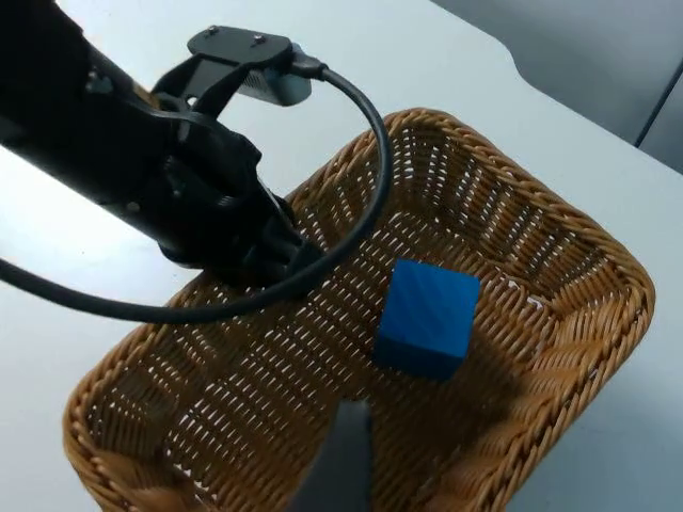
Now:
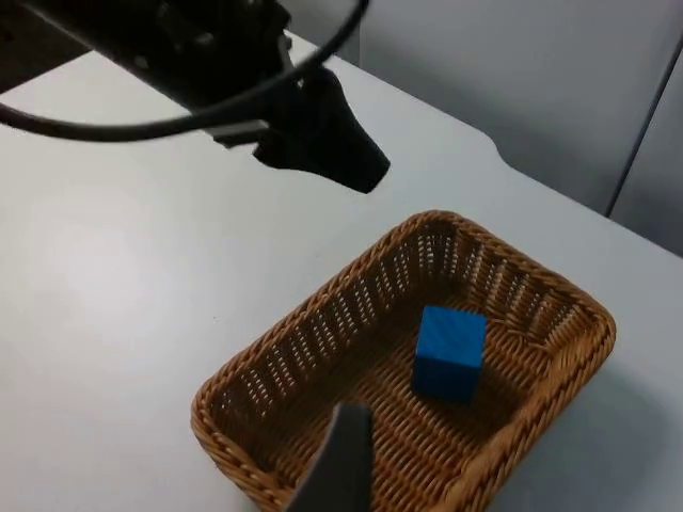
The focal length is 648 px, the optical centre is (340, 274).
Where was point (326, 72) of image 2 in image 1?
moved
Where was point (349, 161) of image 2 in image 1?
moved
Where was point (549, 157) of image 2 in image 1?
[575, 61]
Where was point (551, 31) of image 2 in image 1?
out of view
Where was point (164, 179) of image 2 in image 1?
hidden
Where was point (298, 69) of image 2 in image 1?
moved
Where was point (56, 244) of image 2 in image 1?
out of view
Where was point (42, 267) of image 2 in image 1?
out of view
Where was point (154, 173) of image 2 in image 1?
hidden
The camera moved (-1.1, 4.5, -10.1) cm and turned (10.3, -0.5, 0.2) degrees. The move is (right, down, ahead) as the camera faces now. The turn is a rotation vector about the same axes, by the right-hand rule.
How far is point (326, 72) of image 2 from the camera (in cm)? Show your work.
Same point in image 1: it moved, so can't triangulate
Estimated depth ≈ 28.9 cm
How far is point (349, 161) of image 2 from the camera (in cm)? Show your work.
Same point in image 1: it moved, so can't triangulate
Estimated depth ≈ 31.9 cm
